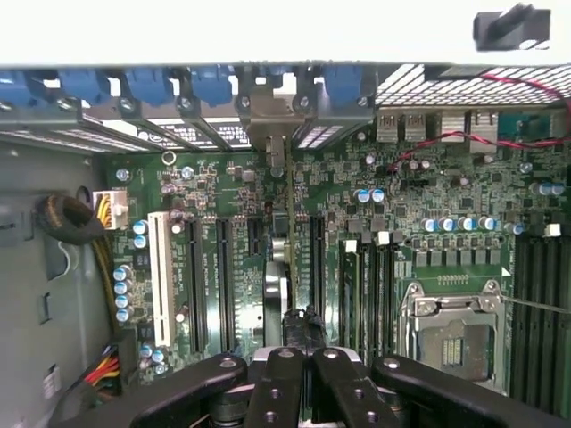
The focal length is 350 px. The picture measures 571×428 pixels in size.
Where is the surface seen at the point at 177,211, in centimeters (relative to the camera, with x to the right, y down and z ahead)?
(-6.9, -0.4, 22.5)

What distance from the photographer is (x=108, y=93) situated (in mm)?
113

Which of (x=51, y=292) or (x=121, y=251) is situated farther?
(x=121, y=251)

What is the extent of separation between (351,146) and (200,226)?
0.370 feet

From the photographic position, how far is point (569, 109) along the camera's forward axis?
0.208 m

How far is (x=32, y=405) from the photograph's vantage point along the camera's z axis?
0.537 feet

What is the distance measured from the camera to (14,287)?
155 millimetres

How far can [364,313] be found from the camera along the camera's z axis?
241 mm

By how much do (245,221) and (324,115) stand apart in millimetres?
124

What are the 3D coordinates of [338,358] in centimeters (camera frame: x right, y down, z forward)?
(1.6, 4.3, 10.7)

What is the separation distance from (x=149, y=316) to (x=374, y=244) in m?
0.158

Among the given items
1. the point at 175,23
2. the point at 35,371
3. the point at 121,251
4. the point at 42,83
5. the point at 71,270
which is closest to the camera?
the point at 175,23

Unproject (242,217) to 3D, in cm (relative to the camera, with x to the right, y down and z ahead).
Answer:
(-2.8, -0.1, 23.4)

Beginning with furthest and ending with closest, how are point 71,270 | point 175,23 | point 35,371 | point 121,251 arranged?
point 121,251, point 71,270, point 35,371, point 175,23

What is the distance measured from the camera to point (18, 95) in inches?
4.27

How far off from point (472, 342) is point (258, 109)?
0.744 ft

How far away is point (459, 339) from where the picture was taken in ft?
0.805

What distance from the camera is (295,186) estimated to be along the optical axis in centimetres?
23.4

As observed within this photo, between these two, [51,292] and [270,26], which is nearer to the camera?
[270,26]

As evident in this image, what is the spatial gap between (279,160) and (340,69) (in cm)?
6.3

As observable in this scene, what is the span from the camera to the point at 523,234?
0.241 metres

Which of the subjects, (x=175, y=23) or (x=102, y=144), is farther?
(x=102, y=144)

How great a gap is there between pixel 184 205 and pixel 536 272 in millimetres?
248
